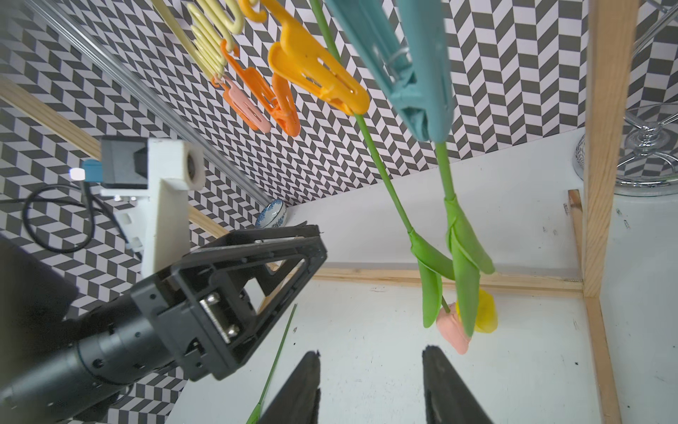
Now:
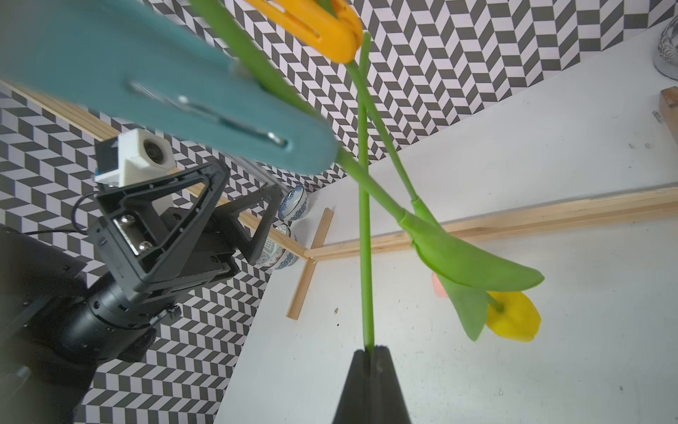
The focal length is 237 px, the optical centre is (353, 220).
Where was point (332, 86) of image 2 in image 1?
[317, 120]
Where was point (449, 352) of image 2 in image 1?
[381, 384]
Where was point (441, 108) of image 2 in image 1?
[412, 155]
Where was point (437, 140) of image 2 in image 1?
[408, 183]
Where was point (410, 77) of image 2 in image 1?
[386, 126]
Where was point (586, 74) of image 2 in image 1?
[527, 155]
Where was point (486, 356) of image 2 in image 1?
[409, 392]
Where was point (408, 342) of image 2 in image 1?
[350, 370]
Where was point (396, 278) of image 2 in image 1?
[351, 308]
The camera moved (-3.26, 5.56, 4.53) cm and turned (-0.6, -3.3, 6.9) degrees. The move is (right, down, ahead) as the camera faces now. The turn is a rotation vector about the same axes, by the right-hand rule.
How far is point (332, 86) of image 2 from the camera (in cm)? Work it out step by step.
Match in image 1: (317, 120)
Lens distortion: small, but non-square pixels can throw off triangulation
Depth by eye ≈ 50.8 cm
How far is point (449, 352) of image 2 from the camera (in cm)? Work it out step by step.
Match in image 1: (381, 384)
Lens distortion: small, but non-square pixels can throw off triangulation
Depth by eye ≈ 28.8 cm
